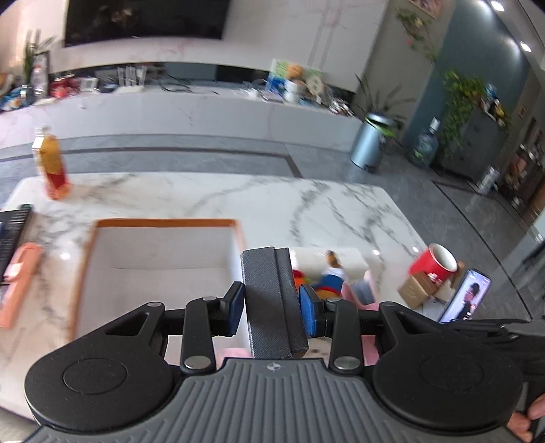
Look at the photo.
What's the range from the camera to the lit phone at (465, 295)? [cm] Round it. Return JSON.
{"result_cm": 36}
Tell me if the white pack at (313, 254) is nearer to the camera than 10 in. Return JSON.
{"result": false}
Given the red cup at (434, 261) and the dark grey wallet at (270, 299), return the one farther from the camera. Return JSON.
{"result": "red cup"}
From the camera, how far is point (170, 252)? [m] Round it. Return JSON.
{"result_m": 0.37}
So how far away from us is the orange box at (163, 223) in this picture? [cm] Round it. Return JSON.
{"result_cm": 33}
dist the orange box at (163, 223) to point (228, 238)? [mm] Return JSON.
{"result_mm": 102}
